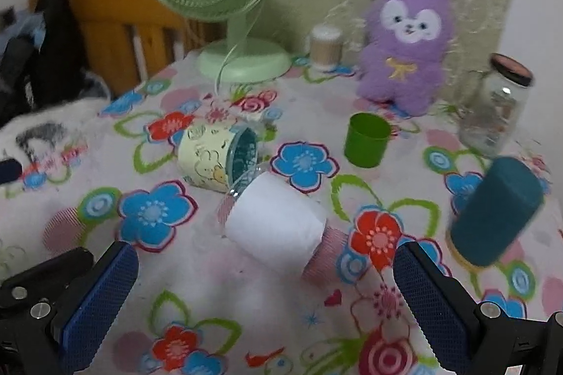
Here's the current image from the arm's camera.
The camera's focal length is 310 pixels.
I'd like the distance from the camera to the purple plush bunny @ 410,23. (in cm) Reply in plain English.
The distance from the camera to the purple plush bunny @ 410,23 is 37.8 centimeters.
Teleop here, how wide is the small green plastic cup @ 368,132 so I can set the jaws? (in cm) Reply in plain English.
The span of the small green plastic cup @ 368,132 from edge to edge is 4.7 centimeters.
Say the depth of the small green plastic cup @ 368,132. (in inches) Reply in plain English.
The small green plastic cup @ 368,132 has a depth from the camera of 13.8 inches.
